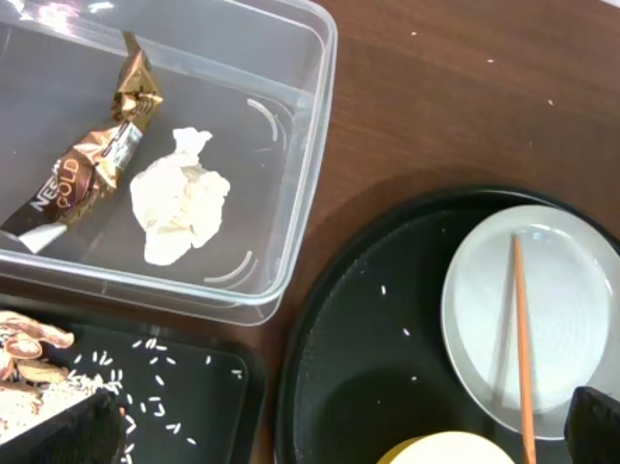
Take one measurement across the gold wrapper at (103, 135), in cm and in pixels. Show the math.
Real size: about 14.0 cm
Edges: (31, 251), (149, 64)
Size in pixels = sqrt((149 - 31)^2 + (251 - 64)^2) = 221 px
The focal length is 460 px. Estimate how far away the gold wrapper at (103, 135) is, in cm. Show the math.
Distance from the camera = focal length * real size / size in pixels = 460 * 14.0 / 221 = 29.1 cm
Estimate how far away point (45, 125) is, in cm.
31.9
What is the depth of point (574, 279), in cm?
40.1
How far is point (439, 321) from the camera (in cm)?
36.5
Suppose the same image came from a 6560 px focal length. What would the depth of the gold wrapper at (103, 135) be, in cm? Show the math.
Distance from the camera = focal length * real size / size in pixels = 6560 * 14.0 / 221 = 415.6 cm
